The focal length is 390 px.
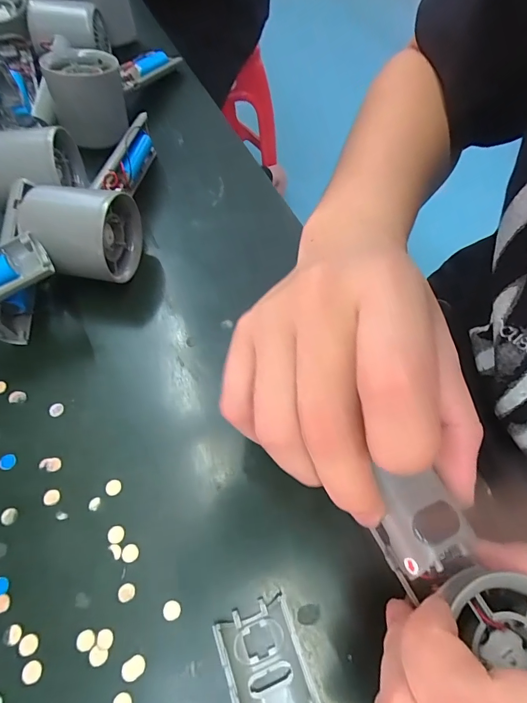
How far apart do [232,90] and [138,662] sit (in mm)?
1168

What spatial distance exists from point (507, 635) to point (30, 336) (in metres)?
0.288

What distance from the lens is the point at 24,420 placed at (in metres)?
0.225

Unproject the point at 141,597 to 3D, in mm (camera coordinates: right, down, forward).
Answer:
(-58, 118, 185)

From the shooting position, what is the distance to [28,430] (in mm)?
222

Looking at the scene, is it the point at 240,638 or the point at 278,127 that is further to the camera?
the point at 278,127

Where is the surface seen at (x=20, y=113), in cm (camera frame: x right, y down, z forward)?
(-21.2, -20.8, 33.8)

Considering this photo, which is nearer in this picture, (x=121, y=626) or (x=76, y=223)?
(x=121, y=626)

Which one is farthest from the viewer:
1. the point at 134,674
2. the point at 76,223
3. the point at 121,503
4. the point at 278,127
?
the point at 278,127

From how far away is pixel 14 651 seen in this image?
0.571 feet

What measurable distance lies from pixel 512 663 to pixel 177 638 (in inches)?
5.37

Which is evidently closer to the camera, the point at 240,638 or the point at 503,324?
the point at 240,638

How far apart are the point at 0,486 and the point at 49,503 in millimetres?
29

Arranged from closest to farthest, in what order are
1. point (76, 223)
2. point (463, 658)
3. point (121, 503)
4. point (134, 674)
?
1. point (463, 658)
2. point (134, 674)
3. point (121, 503)
4. point (76, 223)

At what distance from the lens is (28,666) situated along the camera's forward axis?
17.1cm

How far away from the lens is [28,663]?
172 mm

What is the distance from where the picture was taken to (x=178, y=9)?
2.401ft

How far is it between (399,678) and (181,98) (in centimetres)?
44.3

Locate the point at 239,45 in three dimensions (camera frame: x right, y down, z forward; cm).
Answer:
(-5.5, -70.0, 88.6)

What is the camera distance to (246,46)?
90.7 centimetres

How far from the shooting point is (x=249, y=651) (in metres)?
0.175

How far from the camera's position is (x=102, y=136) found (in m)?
0.347
